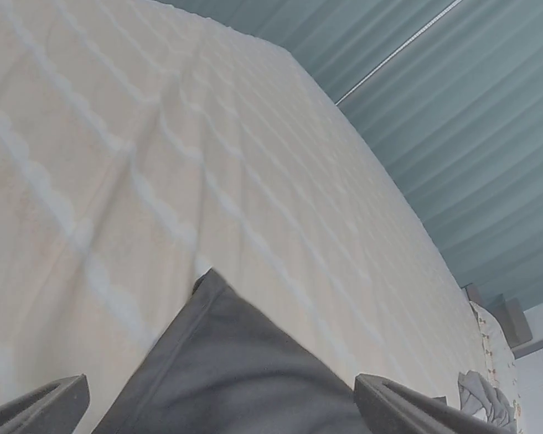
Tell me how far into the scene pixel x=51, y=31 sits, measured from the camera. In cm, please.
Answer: It's roughly 22.1 centimeters from the lens.
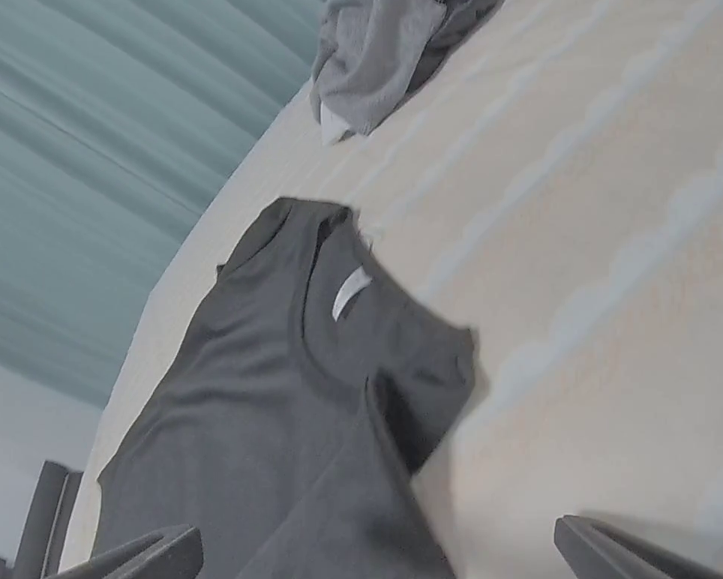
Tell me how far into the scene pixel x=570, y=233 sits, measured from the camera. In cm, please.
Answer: It's roughly 14.3 centimeters from the lens.
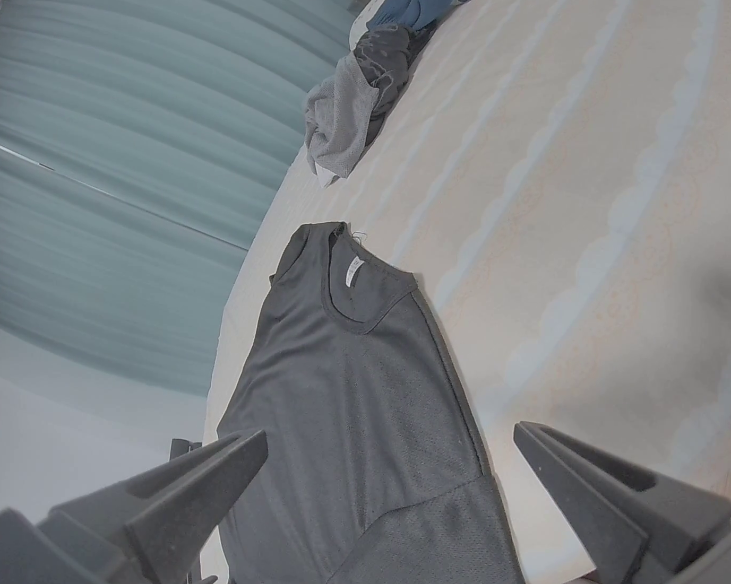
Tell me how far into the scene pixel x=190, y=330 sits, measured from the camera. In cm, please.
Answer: It's roughly 189.4 centimeters from the lens.
